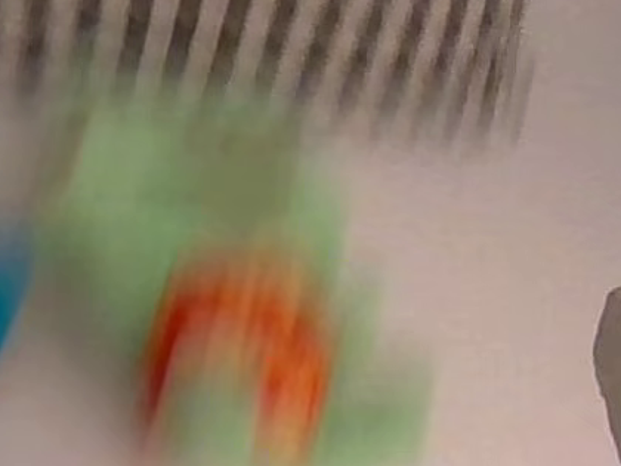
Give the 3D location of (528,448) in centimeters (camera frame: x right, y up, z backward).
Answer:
(9.3, -9.5, -42.5)

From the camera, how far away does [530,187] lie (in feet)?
1.829

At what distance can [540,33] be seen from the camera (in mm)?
685

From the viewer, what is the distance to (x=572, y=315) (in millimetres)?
494

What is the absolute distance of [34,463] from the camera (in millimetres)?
343

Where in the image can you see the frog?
(148, 188)

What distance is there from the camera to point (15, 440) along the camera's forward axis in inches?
13.69

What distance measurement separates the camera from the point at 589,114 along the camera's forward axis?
0.633 metres

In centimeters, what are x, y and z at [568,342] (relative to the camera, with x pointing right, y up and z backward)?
(12.3, -5.4, -48.1)

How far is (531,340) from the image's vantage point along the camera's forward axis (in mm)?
473

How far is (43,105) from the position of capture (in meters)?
0.506
